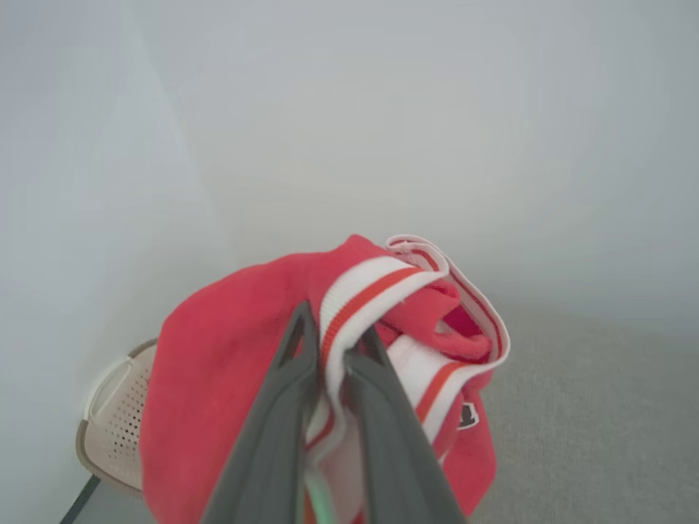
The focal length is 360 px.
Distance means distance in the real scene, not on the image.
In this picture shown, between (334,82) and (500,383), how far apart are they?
14.76 inches

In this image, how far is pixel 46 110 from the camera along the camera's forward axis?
36.3 centimetres

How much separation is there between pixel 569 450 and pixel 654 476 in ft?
0.213

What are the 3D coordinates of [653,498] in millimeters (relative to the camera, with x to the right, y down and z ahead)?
(232, 181, 270)

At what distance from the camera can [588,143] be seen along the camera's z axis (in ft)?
1.213

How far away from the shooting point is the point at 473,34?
0.336 metres

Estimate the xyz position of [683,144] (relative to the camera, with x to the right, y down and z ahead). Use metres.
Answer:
(0.323, -0.113, 0.337)

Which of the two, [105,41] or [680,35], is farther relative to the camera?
[105,41]

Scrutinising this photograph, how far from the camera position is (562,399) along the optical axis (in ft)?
1.052

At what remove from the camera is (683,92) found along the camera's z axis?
30.7cm

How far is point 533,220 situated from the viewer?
46.0cm

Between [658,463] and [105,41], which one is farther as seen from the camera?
[105,41]

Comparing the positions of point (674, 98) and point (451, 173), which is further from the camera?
point (451, 173)

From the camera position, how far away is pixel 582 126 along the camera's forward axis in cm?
36.0

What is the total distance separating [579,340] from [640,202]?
6.91 inches

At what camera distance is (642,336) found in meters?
0.358

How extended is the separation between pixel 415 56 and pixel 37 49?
0.396 m

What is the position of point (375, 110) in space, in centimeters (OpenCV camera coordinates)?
(3.1, -18.5, 43.0)

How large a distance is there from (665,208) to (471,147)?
219 mm

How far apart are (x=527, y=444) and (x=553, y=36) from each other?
35.6 cm

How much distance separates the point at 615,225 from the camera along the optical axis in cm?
42.4
